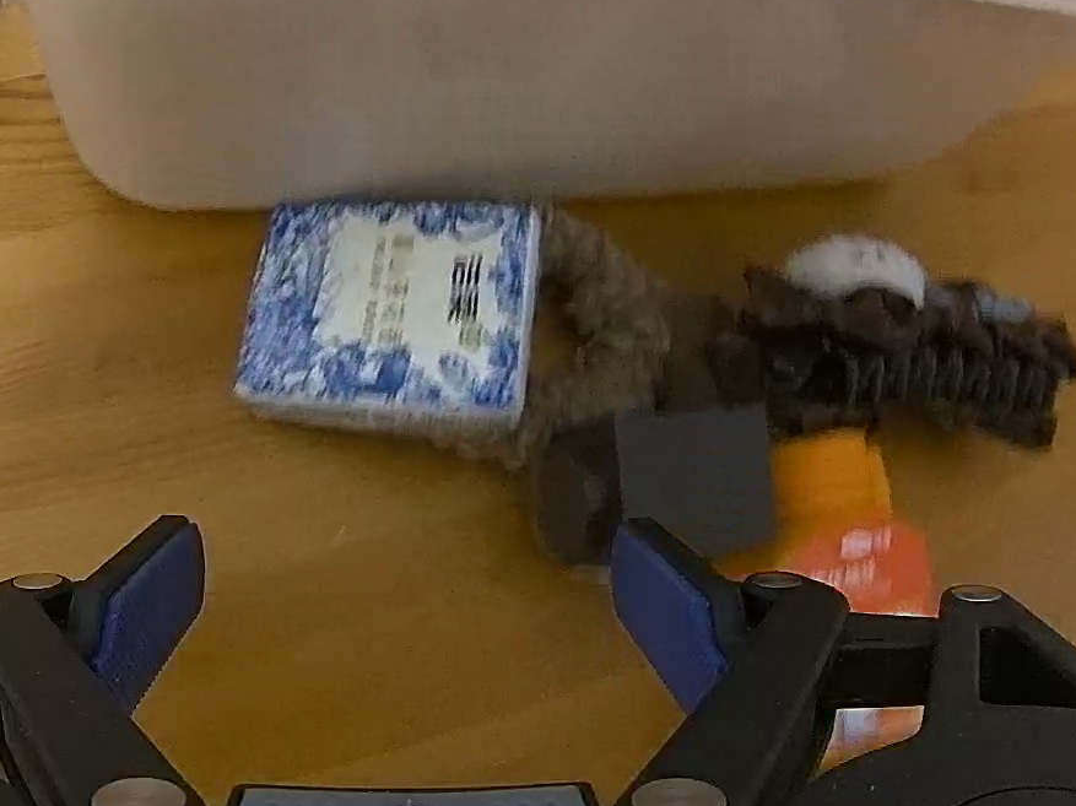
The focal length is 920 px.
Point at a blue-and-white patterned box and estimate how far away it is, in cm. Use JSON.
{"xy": [388, 313], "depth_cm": 20.3}
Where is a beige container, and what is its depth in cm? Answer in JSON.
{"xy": [225, 64], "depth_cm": 15.4}
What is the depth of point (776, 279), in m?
0.219
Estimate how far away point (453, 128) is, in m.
0.188
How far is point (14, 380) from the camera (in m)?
0.206
